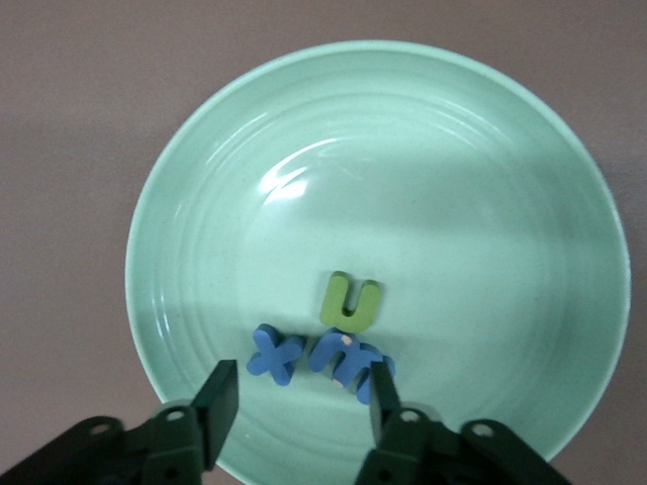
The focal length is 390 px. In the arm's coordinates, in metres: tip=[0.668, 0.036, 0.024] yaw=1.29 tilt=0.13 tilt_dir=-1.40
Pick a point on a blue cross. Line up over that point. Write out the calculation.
Blue cross: at (276, 355)
Going straight down, the gripper lands at: (310, 369)
Offset right in the picture ≈ -0.015 m
Offset up in the picture ≈ 0.009 m
Picture right, in the arm's axes = (cos(yaw), sin(yaw)) = (cos(1.29), sin(1.29)) = (0.277, 0.961)
Picture up, in the arm's axes = (-sin(yaw), cos(yaw)) = (-0.961, 0.277)
Move = offset right · picture right + offset up · picture up = -0.015 · (0.277, 0.961) + 0.009 · (-0.961, 0.277) = (-0.013, -0.012) m
Target = tip + move = (0.668, 0.036) + (-0.013, -0.012) = (0.655, 0.024) m
Distance to move = √((-0.013)² + (-0.012)²) = 0.018 m
Lined up before the move (within 0.02 m)? 0.018 < 0.02, so yes
